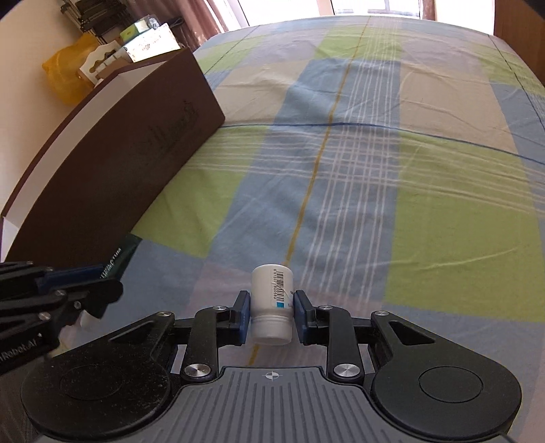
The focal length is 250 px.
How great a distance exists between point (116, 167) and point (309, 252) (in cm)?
20.7

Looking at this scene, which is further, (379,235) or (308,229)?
(308,229)

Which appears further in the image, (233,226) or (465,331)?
(233,226)

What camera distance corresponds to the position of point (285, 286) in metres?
0.14

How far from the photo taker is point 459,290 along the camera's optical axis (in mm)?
141

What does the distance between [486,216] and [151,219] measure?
1.090 ft

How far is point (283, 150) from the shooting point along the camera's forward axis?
253 millimetres

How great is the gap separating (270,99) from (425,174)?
0.22 metres

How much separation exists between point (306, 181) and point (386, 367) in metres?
0.19

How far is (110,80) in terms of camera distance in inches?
12.96

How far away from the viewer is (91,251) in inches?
8.95

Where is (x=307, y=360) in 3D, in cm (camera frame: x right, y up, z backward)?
(2.3, -8.4, -15.4)

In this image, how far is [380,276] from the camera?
166 millimetres

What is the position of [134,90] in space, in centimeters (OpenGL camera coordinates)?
(-13.7, 14.3, -19.5)

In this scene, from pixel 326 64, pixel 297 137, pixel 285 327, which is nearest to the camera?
pixel 285 327

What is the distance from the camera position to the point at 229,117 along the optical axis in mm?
314

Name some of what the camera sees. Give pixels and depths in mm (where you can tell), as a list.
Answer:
- yellow bag (68, 78)
- box (129, 164): 231 mm
- small white bottle (271, 303): 126 mm
- checked bedspread (392, 164): 206 mm

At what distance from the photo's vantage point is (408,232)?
0.17 metres
